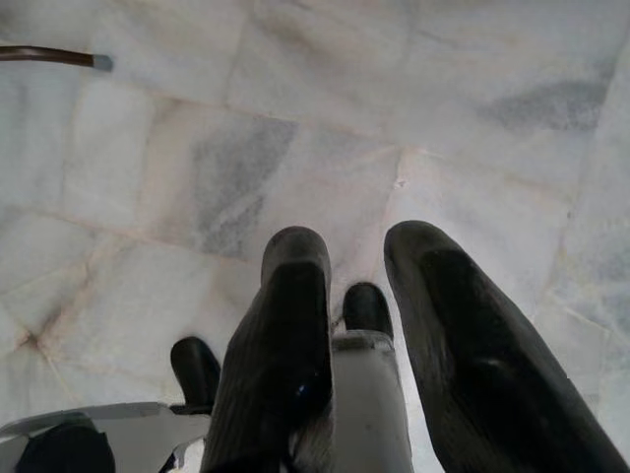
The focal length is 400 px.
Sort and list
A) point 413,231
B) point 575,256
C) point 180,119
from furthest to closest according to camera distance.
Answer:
point 180,119, point 575,256, point 413,231

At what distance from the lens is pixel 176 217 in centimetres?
68.8

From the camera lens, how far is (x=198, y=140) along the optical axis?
69.2cm

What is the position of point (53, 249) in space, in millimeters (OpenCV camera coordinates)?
(-472, 31, 707)

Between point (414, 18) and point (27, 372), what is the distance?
35.98 inches

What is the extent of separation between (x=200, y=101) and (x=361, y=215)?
0.346 meters

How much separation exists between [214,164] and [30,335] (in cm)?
45.0

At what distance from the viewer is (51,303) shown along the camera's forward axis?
27.62 inches

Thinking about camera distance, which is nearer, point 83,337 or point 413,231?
point 413,231

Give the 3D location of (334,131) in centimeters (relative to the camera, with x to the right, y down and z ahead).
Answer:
(3.0, -17.0, 67.0)

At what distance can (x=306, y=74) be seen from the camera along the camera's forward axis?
680 mm

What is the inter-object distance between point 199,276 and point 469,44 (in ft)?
1.956

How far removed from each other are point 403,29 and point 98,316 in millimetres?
721

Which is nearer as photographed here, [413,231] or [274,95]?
[413,231]

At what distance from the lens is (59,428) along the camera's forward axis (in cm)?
31.0

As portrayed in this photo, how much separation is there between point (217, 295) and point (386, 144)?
1.250 ft

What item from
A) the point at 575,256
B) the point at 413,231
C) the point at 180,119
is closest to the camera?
the point at 413,231

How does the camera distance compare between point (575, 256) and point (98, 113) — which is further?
point (98, 113)

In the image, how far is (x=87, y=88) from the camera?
2.372 feet

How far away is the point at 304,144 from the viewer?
26.51 inches

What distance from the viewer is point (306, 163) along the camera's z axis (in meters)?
0.671

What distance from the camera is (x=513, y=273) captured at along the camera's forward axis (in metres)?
0.634

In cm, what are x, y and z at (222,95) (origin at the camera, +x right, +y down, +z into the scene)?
(-16.4, -24.0, 69.2)
